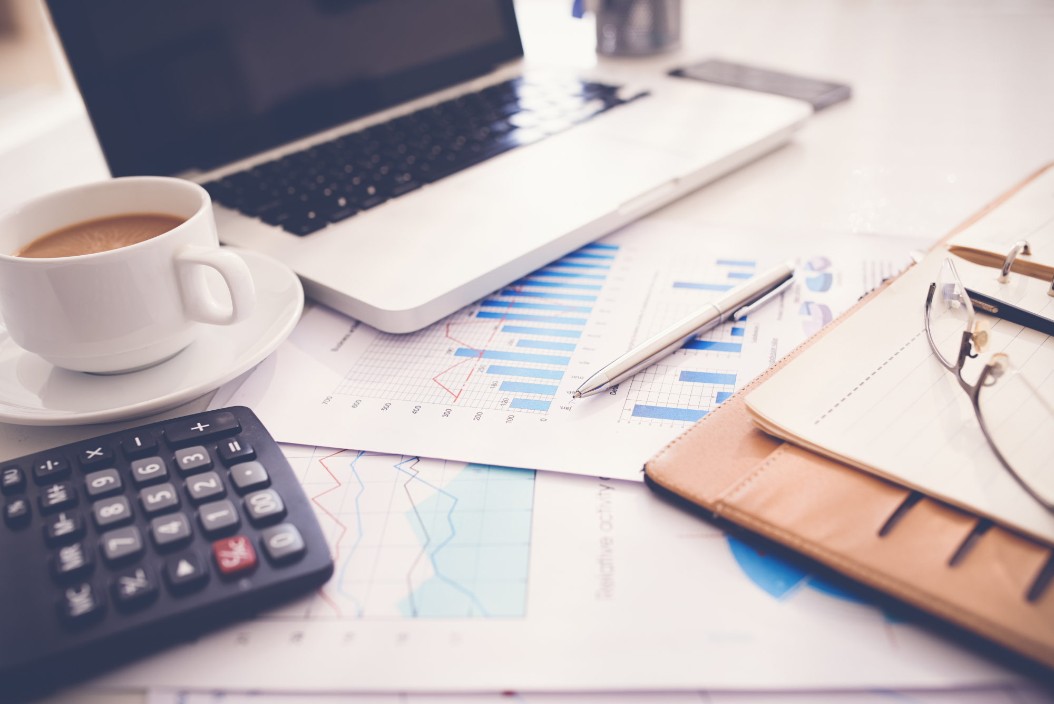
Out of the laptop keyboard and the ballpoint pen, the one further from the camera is the laptop keyboard.
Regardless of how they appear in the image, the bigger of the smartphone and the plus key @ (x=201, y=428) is the smartphone.
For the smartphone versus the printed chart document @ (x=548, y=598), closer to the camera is the printed chart document.
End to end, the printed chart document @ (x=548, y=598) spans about 278 mm.
